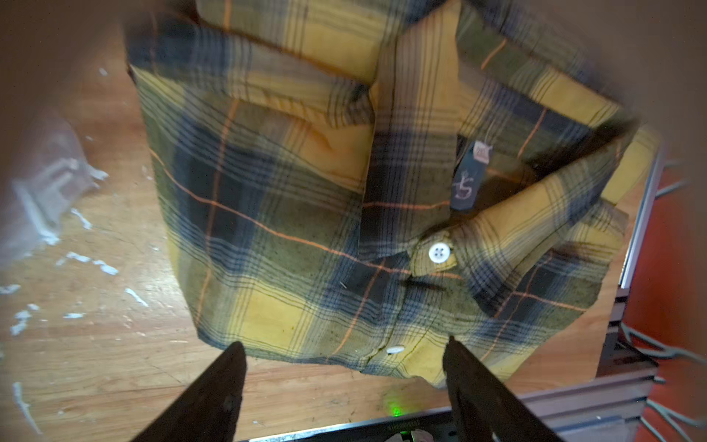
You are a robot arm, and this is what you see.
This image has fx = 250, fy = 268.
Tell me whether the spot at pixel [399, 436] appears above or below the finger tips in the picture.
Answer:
below
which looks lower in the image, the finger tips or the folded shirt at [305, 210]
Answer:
the finger tips
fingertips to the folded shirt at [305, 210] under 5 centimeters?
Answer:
no
